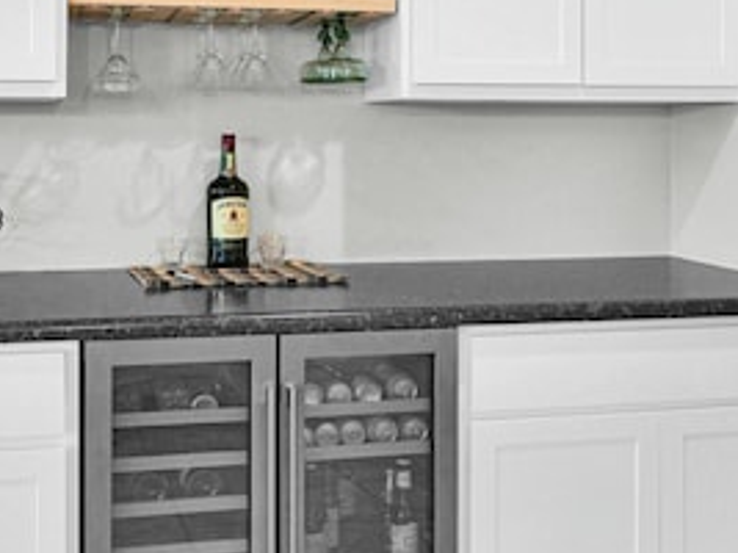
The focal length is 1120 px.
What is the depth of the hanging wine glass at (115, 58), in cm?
269.5
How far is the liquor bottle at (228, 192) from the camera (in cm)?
275.4
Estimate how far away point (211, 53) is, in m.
2.848
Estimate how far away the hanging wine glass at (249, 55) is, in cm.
283.6
